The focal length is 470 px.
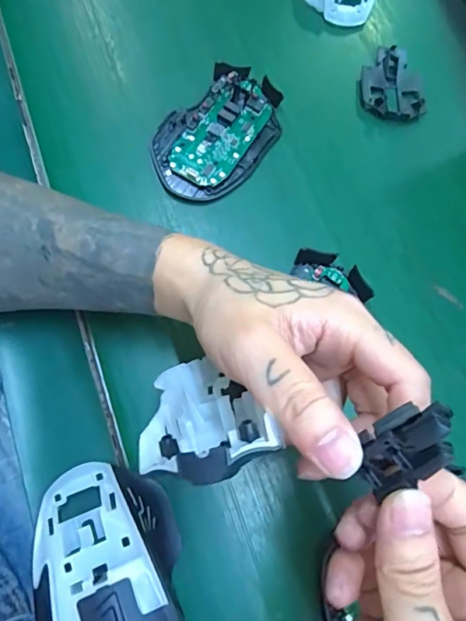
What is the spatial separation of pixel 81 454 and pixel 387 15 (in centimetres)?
42.5

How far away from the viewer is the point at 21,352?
305mm

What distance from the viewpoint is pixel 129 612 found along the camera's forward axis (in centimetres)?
23.9

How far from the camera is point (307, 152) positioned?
355 millimetres

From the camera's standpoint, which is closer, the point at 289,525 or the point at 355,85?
the point at 289,525

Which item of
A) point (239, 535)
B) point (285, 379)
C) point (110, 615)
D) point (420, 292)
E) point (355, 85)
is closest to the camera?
point (285, 379)

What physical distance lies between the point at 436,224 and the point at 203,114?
0.632ft

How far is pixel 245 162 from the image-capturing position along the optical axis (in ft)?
1.124

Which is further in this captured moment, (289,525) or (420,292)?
(420,292)

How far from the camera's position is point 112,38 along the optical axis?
1.208 feet

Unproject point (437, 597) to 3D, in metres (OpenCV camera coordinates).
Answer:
(0.069, 0.095, 0.163)

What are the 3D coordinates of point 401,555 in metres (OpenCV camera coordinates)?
(0.058, 0.084, 0.167)

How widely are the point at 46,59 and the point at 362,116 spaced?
0.303 metres

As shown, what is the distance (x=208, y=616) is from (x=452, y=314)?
0.239 meters

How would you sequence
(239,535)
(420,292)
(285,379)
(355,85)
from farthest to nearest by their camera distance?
(355,85) > (420,292) > (239,535) > (285,379)

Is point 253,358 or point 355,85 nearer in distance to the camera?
point 253,358

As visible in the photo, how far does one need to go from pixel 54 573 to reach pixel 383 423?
182mm

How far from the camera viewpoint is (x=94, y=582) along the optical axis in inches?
9.55

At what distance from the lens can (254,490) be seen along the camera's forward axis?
0.942 ft

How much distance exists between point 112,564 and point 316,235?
0.232 metres

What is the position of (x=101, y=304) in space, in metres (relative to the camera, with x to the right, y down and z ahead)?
(-0.071, -0.004, 0.260)

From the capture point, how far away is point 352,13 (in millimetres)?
384

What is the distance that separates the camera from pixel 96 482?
0.275 metres
